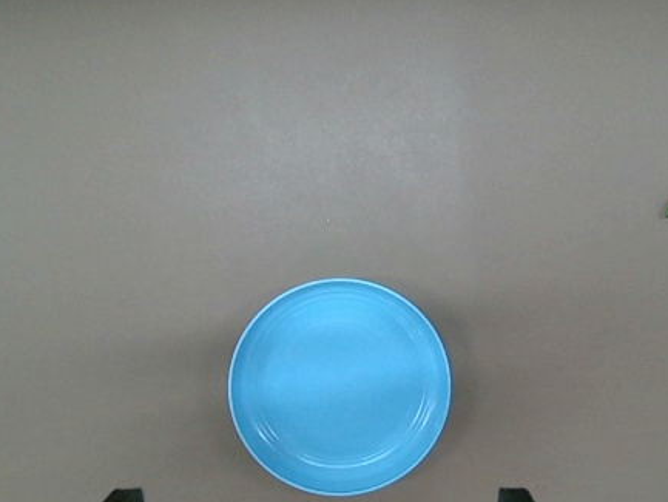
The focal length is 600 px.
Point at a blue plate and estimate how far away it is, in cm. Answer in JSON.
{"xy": [341, 383], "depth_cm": 54.9}
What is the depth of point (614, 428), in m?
0.57
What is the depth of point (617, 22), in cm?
53.4
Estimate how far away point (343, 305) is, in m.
0.54
